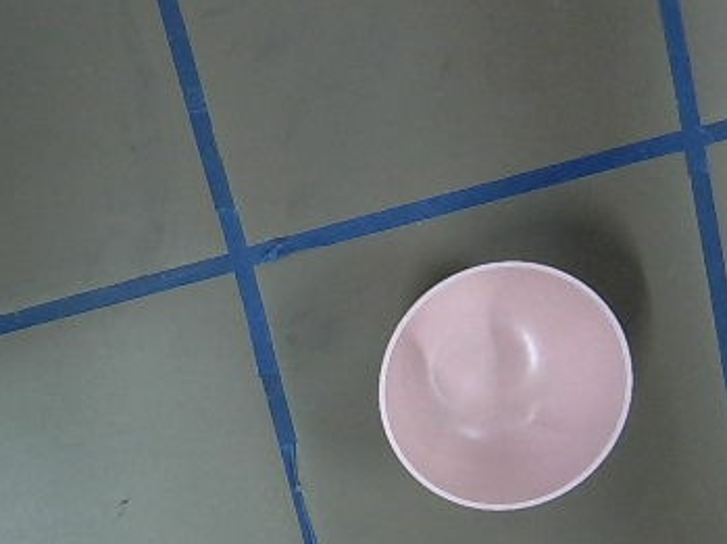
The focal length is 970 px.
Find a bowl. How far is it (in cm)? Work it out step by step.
Pixel: (507, 378)
Endpoints: (380, 385), (632, 385)
Apparent size = 632 - 380 = 252 px
True size ≈ 11.9 cm
Depth = focal length · true size / apparent size = 970 · 11.9 / 252 = 45.8 cm
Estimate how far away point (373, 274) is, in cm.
50.0
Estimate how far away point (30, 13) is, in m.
0.47
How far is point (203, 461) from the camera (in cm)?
51.7
